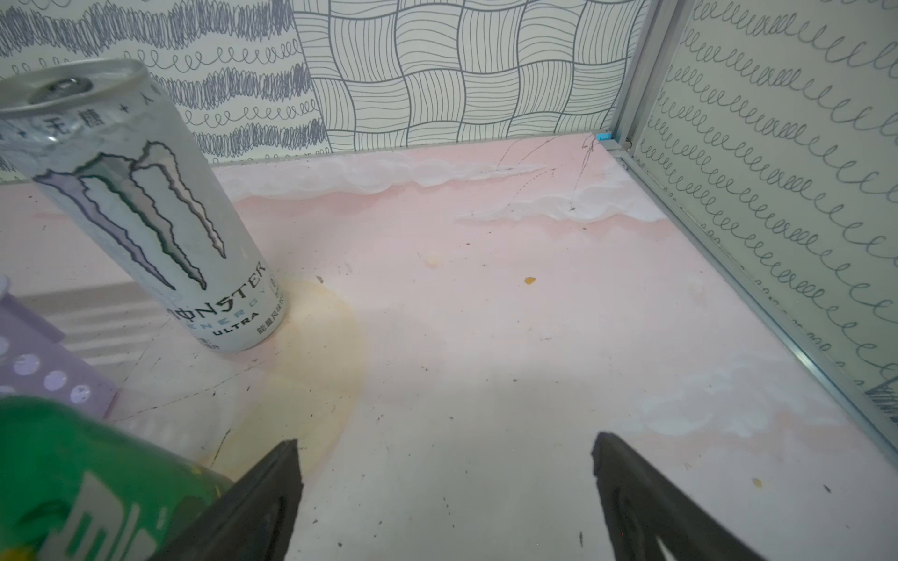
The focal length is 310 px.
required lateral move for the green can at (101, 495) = left
